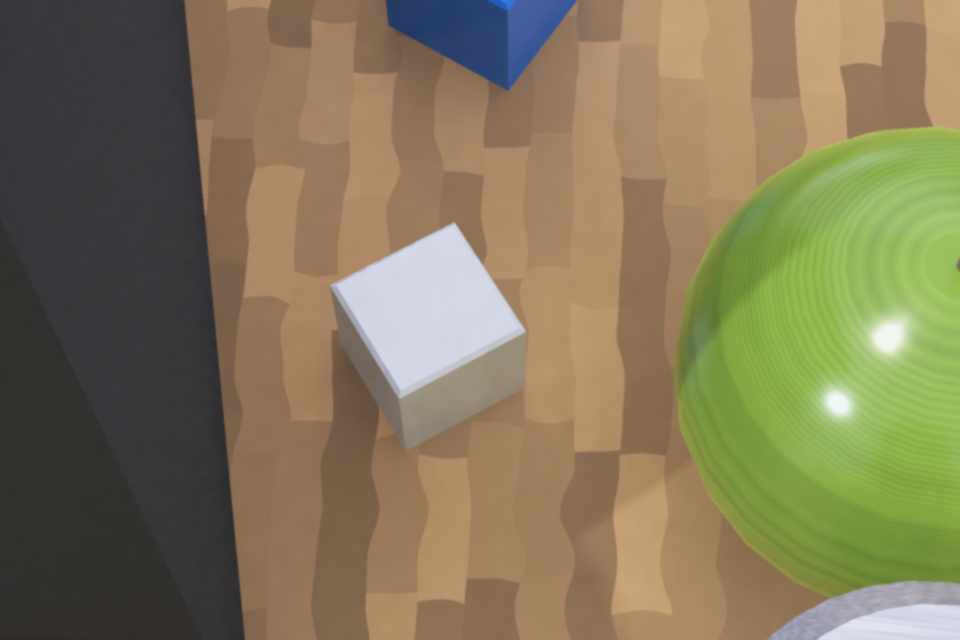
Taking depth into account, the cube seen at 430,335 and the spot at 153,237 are 0.071 m apart.
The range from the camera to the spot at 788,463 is 0.304 m.
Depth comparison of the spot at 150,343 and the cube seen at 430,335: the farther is the cube seen at 430,335.
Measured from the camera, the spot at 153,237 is 0.294 m away.
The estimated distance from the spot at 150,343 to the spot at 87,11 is 0.047 m.
